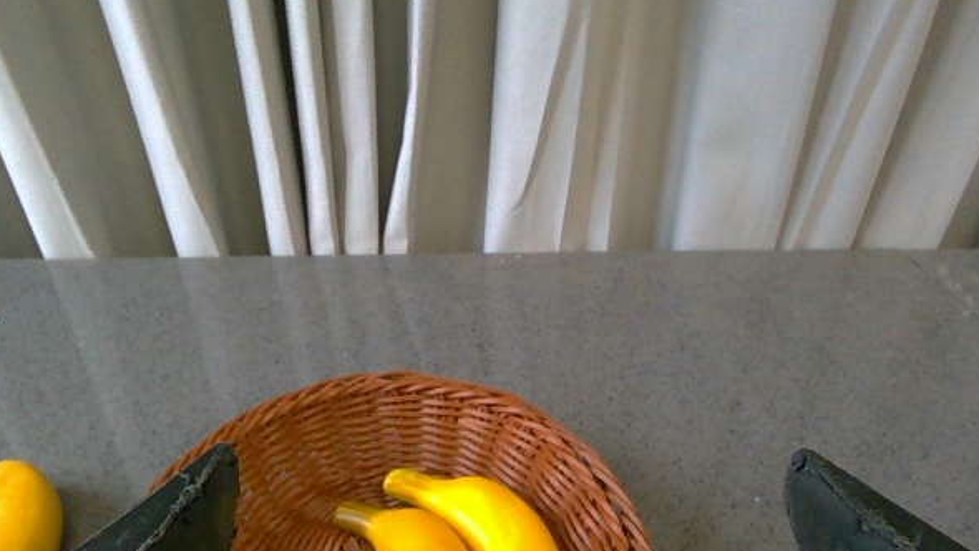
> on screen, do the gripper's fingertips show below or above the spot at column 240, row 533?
Above
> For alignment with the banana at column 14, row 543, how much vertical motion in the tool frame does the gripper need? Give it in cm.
19.5 cm down
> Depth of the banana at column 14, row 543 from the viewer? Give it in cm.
About 33.1 cm
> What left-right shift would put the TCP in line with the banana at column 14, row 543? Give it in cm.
23.3 cm to the left
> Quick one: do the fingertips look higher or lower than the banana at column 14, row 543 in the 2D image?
Higher
